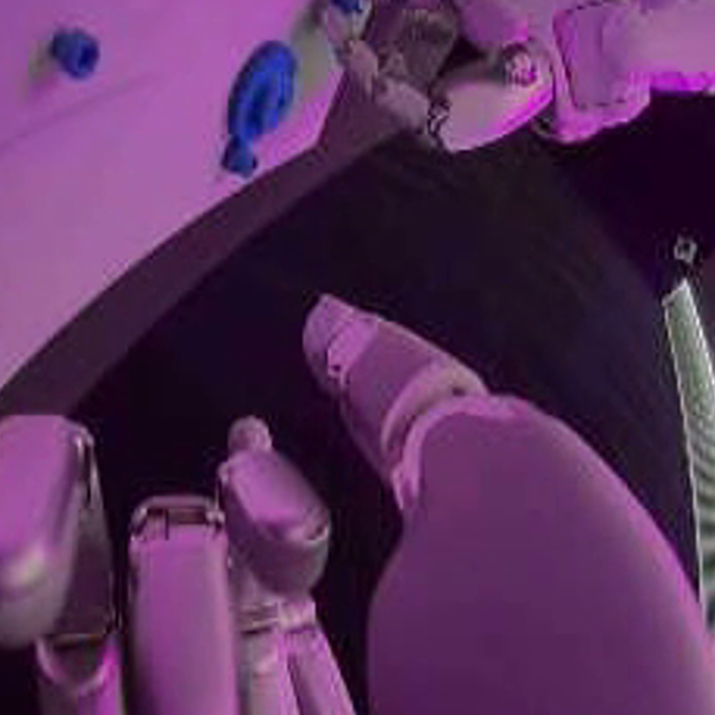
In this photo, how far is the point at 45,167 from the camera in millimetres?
155

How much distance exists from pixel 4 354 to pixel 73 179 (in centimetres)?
8.1

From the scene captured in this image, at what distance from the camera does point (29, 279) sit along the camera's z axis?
0.179 metres

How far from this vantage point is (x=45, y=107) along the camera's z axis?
0.452ft

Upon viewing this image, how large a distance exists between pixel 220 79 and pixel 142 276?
0.129 m

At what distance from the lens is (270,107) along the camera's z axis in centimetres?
28.3

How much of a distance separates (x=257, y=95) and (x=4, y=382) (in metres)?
0.210

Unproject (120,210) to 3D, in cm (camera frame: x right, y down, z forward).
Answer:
(-13.6, -7.5, 22.6)

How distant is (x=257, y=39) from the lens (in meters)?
0.251

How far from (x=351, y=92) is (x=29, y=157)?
15.29 inches

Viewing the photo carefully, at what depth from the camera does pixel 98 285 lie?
0.243m

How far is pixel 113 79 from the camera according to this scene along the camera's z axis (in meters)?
0.166

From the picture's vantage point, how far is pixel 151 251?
0.964 feet

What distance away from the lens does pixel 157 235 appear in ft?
0.917

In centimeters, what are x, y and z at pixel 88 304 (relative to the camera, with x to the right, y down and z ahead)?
(-17.2, -3.7, 24.7)

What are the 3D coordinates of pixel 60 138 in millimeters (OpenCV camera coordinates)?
(-125, -84, 155)
